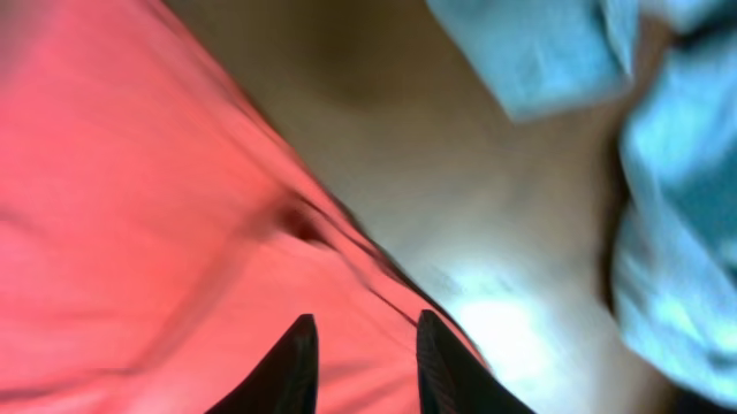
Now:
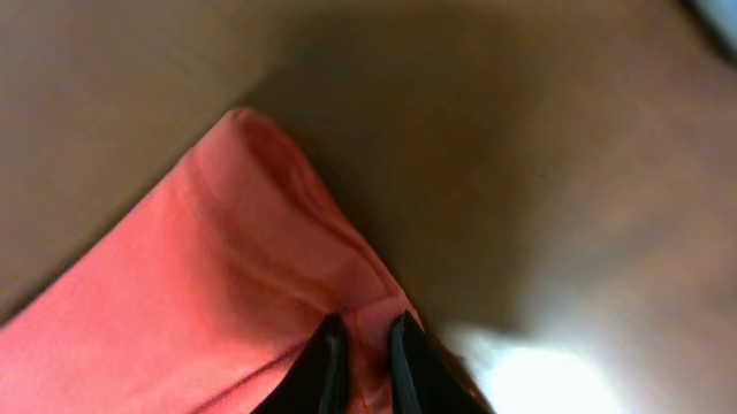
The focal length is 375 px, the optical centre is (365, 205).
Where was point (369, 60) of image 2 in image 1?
[317, 95]
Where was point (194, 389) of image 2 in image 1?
[232, 291]
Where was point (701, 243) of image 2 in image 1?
[491, 180]
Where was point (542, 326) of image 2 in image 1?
[421, 231]
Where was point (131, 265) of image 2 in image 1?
[185, 222]
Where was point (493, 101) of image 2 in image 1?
[385, 115]
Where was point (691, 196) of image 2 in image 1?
[484, 157]
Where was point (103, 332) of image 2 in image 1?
[169, 266]
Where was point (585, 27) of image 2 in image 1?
[427, 74]
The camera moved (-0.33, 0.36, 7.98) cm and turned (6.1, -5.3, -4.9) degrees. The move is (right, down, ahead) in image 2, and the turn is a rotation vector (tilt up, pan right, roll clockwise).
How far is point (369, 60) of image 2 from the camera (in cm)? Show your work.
In image 1: (317, 95)
Lens distortion: small
Without the rotation = (317, 95) rotated by (-6.1, 5.3, 4.9) degrees = (360, 136)
Parallax in y = 136 - 60 = 76 px
Pixels from centre = 136 - 205 = -69 px
Depth = (focal length * move down - pixels from centre * move ahead) / parallax = (375 * 0.36 - (-69) * 7.98) / 76 = (135 - (-550.62)) / 76 = 685.62 / 76 = 9.0 cm
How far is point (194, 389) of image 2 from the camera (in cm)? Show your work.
In image 1: (232, 291)
Lens distortion: small
Without the rotation = (232, 291) rotated by (-6.1, 5.3, 4.9) degrees = (258, 321)
Parallax in y = 321 - 389 = -68 px
Pixels from centre = 321 - 205 = 116 px
Depth = (focal length * move down - pixels from centre * move ahead) / parallax = (375 * 0.36 - 116 * 7.98) / (-68) = (135 - 925.68) / (-68) = -790.68 / (-68) = 11.6 cm
